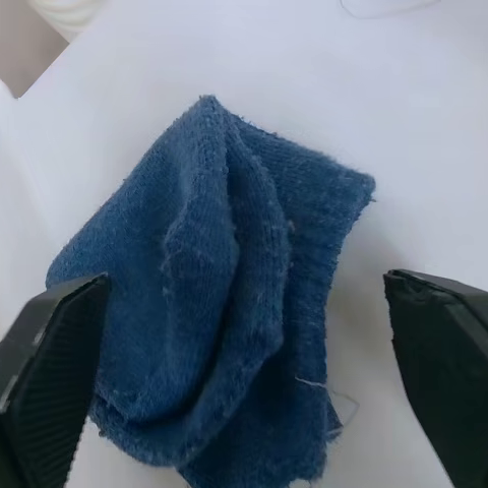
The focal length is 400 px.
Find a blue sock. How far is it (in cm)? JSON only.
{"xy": [214, 295], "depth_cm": 9.4}
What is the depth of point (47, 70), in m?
0.260
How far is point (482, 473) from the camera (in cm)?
6.3
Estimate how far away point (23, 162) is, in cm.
23.6
